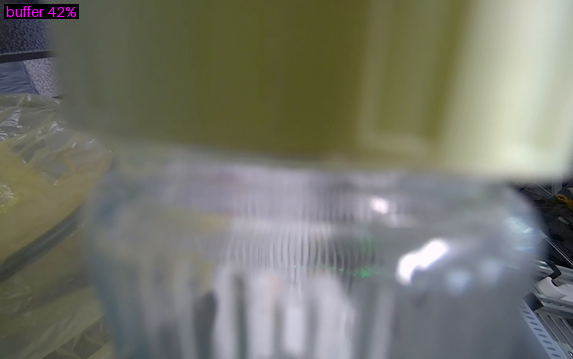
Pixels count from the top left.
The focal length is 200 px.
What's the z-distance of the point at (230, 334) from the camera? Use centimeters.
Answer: 8.6cm from the camera.
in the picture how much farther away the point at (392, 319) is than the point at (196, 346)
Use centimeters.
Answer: It's 4.9cm deeper.
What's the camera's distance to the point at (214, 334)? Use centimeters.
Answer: About 7.5cm from the camera.
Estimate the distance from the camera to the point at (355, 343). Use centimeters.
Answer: Its depth is about 9.3cm.
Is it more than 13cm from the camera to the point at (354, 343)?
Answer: No.
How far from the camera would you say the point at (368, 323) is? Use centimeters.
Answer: It's about 7.7cm away.
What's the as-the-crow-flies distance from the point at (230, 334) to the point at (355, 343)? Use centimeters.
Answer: It's about 5.7cm.
